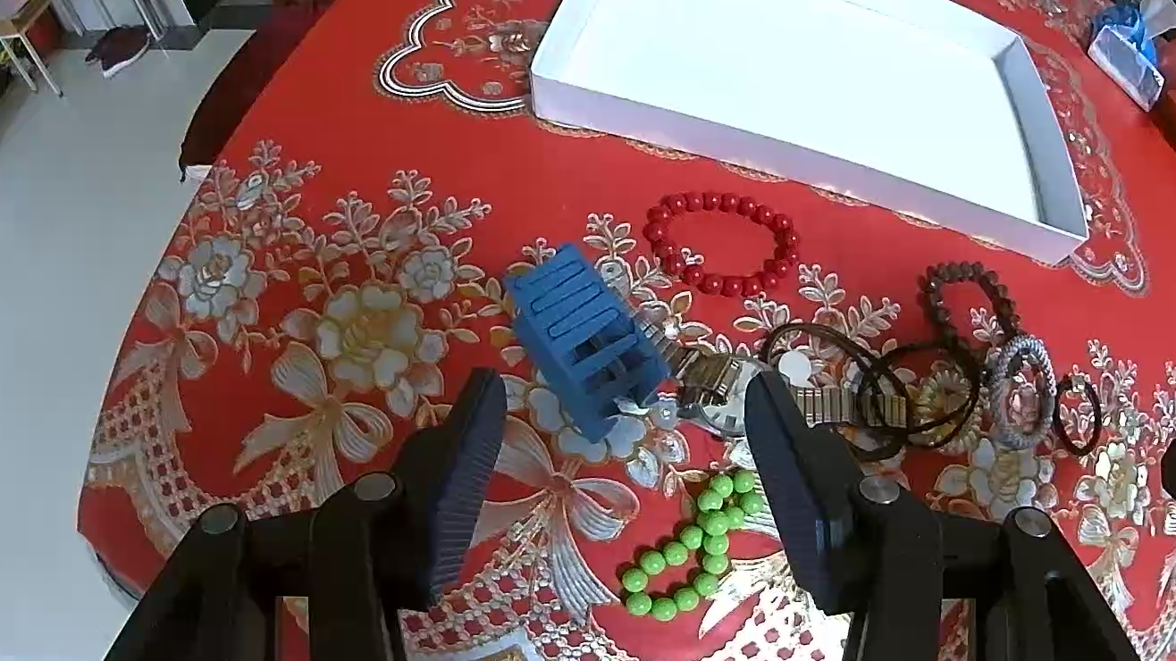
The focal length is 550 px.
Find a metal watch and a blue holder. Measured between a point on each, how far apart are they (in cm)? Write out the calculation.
Metal watch: pixel (718, 383), depth ≈ 20.4 cm
Blue holder: pixel (586, 335), depth ≈ 18.3 cm
Offset in the image plane ≈ 5.3 cm
Depth offset = 20.4 - 18.3 = 2.1 cm
Total distance = √(offset in the image plane² + depth offset²) = √(5.3² + 2.1²) = 5.7 cm
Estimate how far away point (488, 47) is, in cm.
31.7
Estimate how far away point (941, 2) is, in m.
0.348
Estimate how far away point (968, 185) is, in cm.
29.1
